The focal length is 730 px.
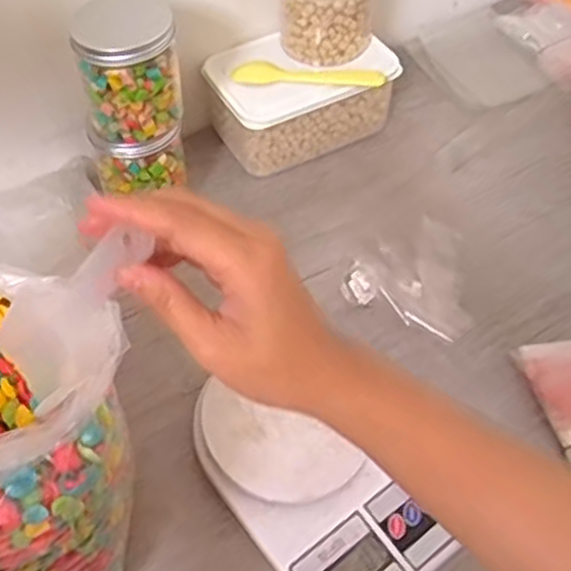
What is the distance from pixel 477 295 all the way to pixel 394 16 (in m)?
0.422

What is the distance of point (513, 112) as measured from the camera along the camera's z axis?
0.893 m

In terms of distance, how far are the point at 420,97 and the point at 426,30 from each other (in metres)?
0.122

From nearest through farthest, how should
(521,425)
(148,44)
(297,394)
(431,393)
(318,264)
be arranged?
(297,394)
(431,393)
(148,44)
(521,425)
(318,264)

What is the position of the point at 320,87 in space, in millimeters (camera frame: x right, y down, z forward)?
(36, -214, 774)

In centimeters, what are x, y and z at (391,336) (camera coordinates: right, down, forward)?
(9.7, 4.5, 70.8)

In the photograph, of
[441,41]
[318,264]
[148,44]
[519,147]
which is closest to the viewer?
[148,44]

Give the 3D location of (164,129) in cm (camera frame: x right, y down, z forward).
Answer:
(-11.2, -14.6, 65.7)

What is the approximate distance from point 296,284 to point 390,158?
1.906 feet

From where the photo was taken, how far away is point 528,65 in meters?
0.943

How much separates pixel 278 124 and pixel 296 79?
59 mm

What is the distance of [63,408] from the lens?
0.384 metres

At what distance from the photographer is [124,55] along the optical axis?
0.585 m

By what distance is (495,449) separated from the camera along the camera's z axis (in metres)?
0.351

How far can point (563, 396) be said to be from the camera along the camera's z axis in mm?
664

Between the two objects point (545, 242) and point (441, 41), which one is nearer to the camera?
point (545, 242)

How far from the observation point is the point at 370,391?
1.053 ft

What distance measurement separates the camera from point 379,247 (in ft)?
2.334

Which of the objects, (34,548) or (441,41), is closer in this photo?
(34,548)

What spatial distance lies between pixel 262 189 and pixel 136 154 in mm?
186

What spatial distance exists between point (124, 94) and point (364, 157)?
33.1cm

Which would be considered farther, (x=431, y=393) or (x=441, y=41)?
(x=441, y=41)

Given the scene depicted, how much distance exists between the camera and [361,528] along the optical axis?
1.894 ft
